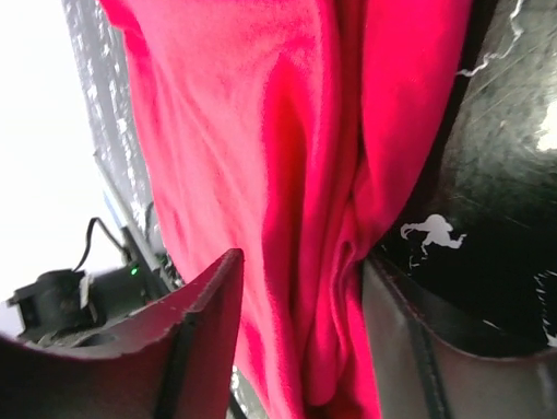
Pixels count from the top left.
Could you estimate how far point x=240, y=55 is from the camera? Roughly is fine.
Roughly 136 millimeters from the viewpoint.
Is point x=201, y=212 set back farther from the camera than point x=426, y=26? Write 1 for yes and 0 for no.
1
I want to know how far point x=194, y=191 is from the camera. Roughly is fine.
It's about 221 millimeters away.
What's the depth to point x=521, y=115? Roughly is fine.
About 87 millimeters.
Does point x=322, y=100 appear deeper in the image than point x=170, y=262? Write 1 for yes and 0 for no.
0
Distance between point x=201, y=212 and point x=170, y=262 please
Roughly is fine.
Just about 264 millimeters.
Using depth, how far is point x=240, y=55 from point x=426, y=26? Roughly is fine.
Roughly 64 millimeters in a straight line.
